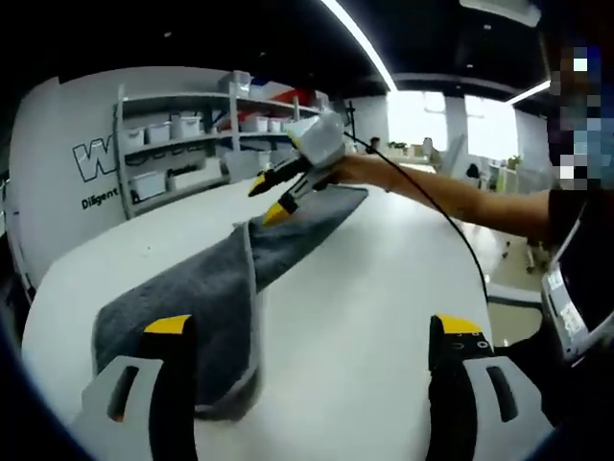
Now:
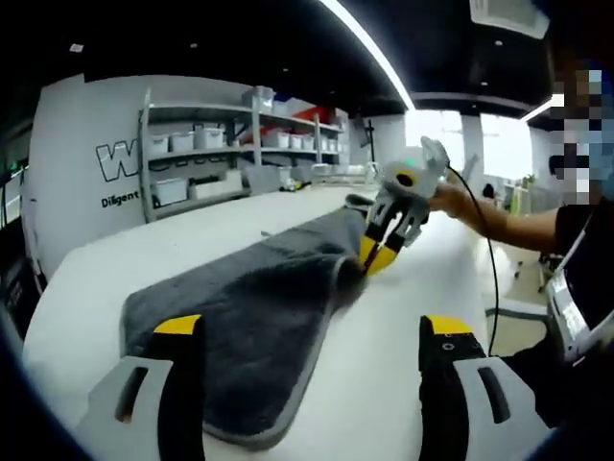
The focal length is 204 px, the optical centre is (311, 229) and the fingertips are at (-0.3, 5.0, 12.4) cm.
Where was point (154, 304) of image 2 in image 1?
[123, 318]
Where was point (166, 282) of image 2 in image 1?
[135, 291]
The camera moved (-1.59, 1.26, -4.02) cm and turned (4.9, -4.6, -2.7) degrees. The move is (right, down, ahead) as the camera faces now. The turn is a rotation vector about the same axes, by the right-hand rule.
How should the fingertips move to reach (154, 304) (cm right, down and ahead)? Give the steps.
Same point in image 1: (123, 318)
Lens distortion: too large to triangulate
Depth ≈ 19.9 cm
Right of the camera ≈ -21.0 cm
Down from the camera ≈ 10.1 cm
From the fingertips = (right, down, depth) - fingertips = (-21.0, 10.1, 19.9) - (-0.3, 5.0, 12.4) = (-20.7, 5.1, 7.5) cm
Would the fingertips close on that exact spot? no
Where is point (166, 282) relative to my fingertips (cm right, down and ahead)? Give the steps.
Same point in image 1: (135, 291)
Lens distortion: too large to triangulate
Depth ≈ 25.8 cm
Right of the camera ≈ -23.2 cm
Down from the camera ≈ 8.5 cm
From the fingertips = (right, down, depth) - fingertips = (-23.2, 8.5, 25.8) - (-0.3, 5.0, 12.4) = (-22.9, 3.5, 13.4) cm
Would the fingertips close on that exact spot? no
